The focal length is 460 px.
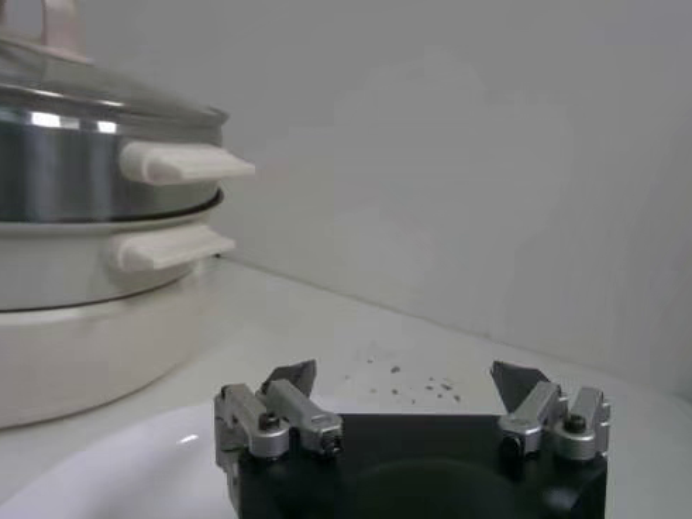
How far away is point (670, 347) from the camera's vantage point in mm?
517

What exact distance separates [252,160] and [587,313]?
1.590 ft

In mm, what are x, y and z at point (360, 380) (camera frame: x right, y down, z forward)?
(15, 119, 457)

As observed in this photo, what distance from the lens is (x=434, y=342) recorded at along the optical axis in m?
0.56

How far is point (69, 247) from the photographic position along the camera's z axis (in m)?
0.30

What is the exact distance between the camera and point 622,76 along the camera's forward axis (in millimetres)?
469

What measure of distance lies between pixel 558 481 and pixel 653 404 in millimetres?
485

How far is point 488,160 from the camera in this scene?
0.54 meters

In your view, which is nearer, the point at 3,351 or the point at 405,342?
the point at 3,351

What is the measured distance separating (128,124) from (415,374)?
347 millimetres

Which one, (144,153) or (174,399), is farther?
(174,399)

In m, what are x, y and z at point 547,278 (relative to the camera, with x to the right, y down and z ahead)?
(0.249, 0.023, 0.549)

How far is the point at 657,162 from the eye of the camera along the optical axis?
476 millimetres

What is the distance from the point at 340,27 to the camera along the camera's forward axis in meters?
0.57

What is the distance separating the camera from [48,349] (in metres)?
0.31

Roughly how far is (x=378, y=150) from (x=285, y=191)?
14.6 centimetres

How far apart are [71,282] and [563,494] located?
30.6cm

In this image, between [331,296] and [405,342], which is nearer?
[405,342]

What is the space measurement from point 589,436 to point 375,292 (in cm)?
49.6

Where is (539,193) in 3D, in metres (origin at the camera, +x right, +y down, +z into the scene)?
(0.229, -0.078, 0.529)

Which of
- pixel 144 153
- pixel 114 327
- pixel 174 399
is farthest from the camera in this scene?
pixel 174 399

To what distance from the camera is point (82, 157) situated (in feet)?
0.93

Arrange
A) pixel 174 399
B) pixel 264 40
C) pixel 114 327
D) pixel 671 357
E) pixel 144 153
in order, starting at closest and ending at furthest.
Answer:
pixel 144 153 → pixel 114 327 → pixel 174 399 → pixel 671 357 → pixel 264 40
